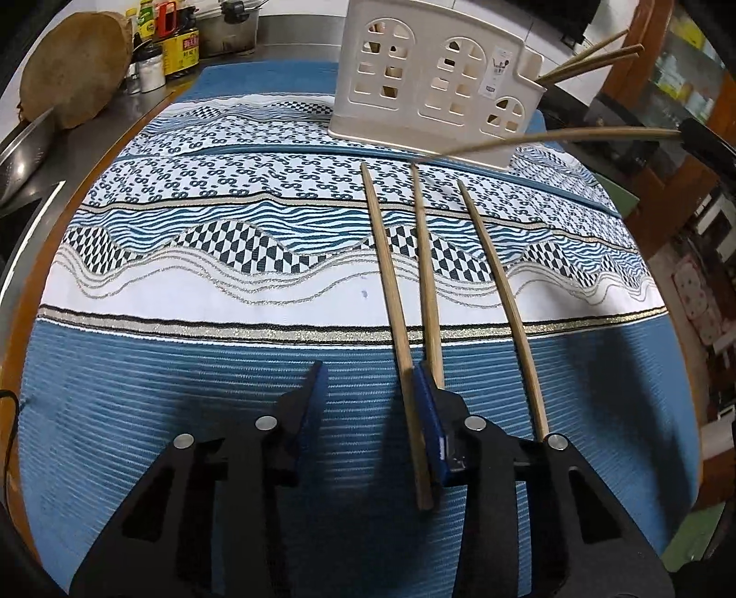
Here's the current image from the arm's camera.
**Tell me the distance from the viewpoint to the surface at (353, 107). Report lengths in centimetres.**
Looks like 20.7 cm.

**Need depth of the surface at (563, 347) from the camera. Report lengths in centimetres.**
16.4 cm.

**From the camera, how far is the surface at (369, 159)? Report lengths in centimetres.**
It's 22.6 cm away.

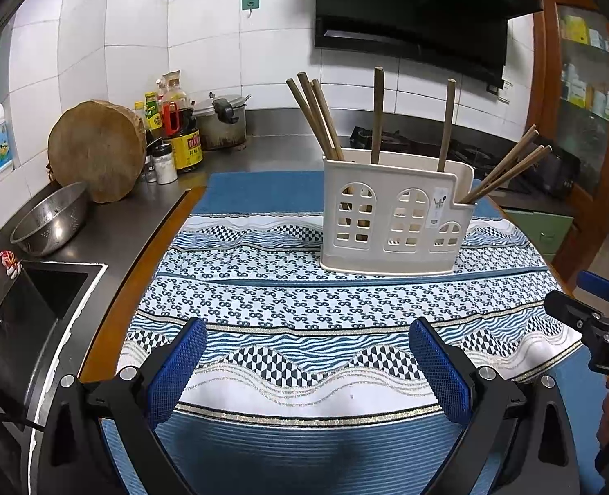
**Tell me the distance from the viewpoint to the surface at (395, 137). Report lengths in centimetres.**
Looks like 81.2 cm.

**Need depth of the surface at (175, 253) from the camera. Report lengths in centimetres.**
35.2 cm.

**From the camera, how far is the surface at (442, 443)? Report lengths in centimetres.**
It's 15.1 cm away.

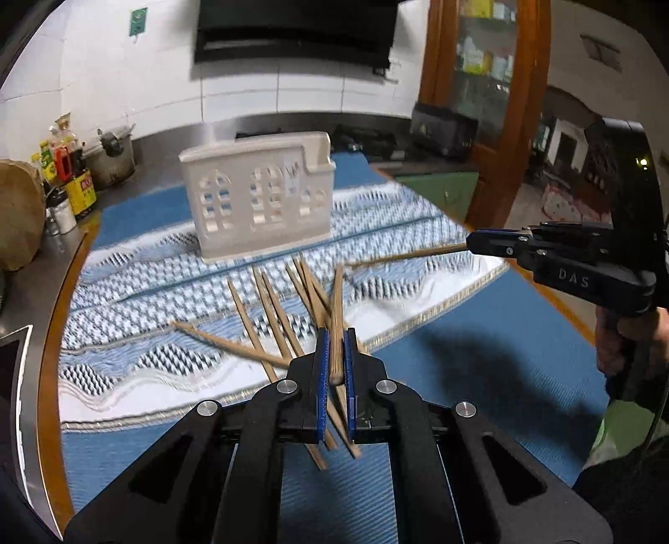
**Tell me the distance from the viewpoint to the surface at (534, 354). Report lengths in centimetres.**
Looks like 24.5 cm.

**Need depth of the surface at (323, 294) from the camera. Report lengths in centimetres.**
29.4 cm.

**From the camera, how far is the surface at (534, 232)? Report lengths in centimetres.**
It's 16.3 cm away.

